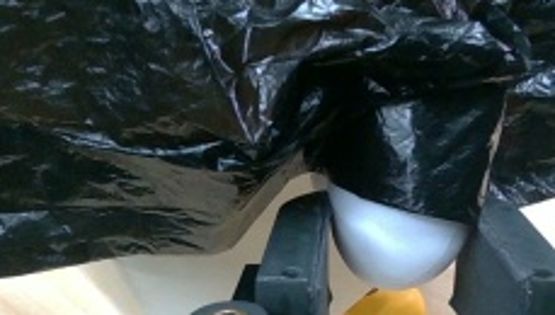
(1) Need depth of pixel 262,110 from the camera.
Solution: I'd say 7.5 cm.
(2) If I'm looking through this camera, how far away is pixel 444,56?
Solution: Its depth is about 7.5 cm.
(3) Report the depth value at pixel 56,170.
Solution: About 8.3 cm.
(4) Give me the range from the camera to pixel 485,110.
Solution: About 7.8 cm from the camera.
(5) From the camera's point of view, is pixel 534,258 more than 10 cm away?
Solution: no
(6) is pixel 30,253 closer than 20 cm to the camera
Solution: yes
